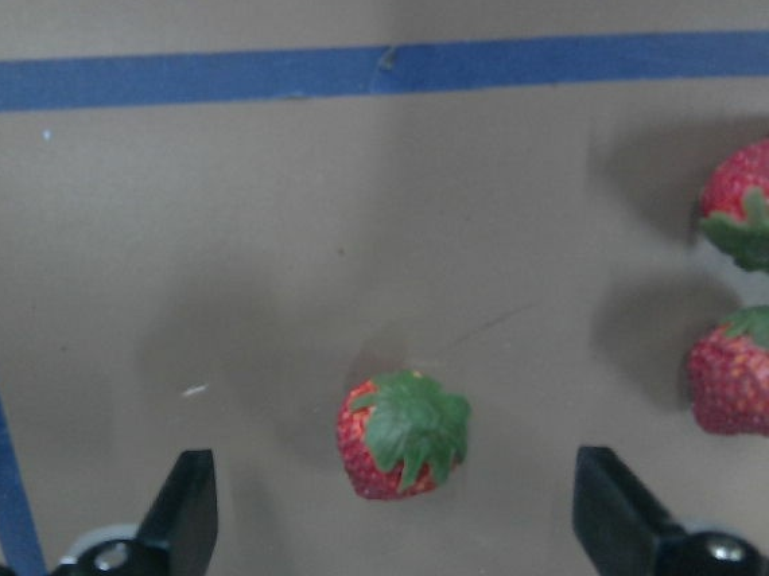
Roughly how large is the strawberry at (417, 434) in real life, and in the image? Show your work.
Physical span ≈ 3.0 cm
Edge pixels: (337, 434), (466, 434)
Apparent span = 466 − 337 = 129 px
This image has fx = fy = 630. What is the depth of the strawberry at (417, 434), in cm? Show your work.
Distance = focal length × physical span ÷ apparent span = 630 × 3.0 ÷ 129 = 14.7 cm
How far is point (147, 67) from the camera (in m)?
0.129
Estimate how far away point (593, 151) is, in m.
0.148
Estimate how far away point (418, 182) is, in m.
0.145
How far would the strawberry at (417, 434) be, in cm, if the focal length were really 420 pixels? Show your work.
Distance = focal length × physical span ÷ apparent span = 420 × 3.0 ÷ 129 = 9.8 cm
